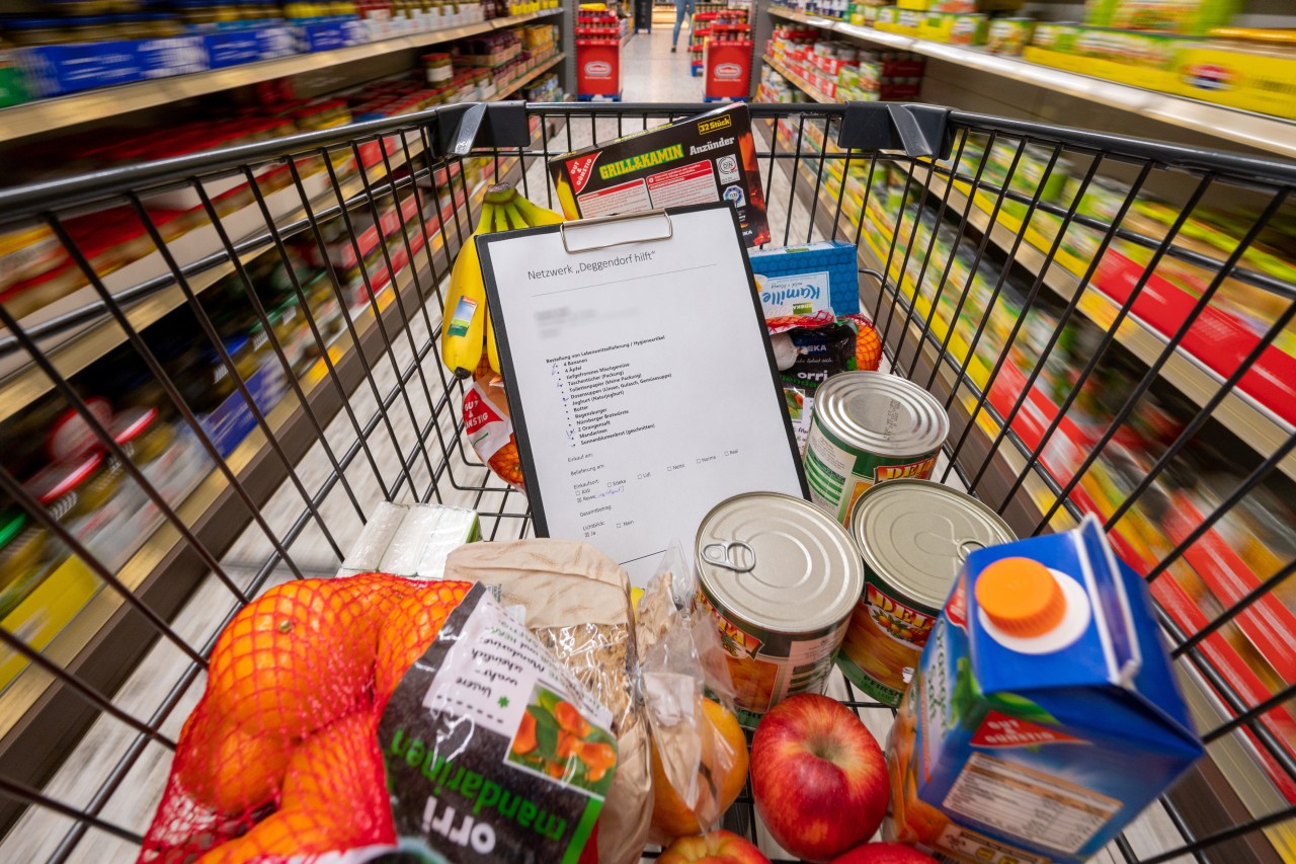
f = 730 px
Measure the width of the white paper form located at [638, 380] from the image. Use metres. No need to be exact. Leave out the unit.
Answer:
0.19
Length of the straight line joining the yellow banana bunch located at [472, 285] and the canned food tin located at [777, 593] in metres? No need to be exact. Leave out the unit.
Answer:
0.33
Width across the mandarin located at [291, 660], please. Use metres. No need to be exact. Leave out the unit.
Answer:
0.06
